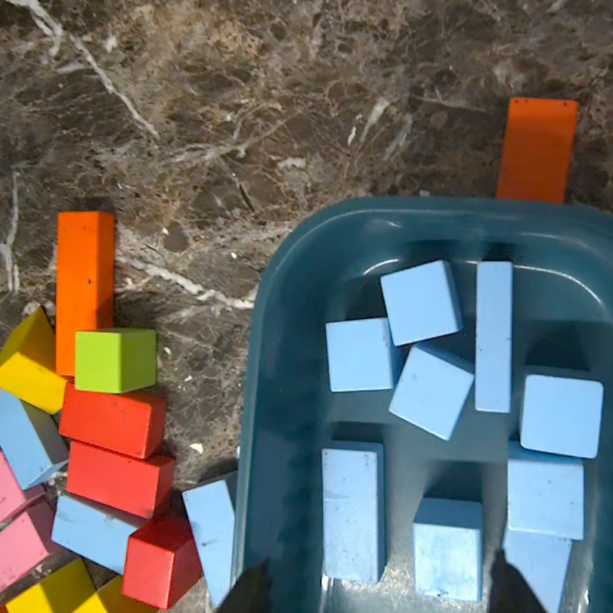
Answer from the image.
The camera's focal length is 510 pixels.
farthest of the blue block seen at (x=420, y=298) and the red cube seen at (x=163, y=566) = The red cube
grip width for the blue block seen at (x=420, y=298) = 3.2 cm
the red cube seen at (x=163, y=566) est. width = 3.9 cm
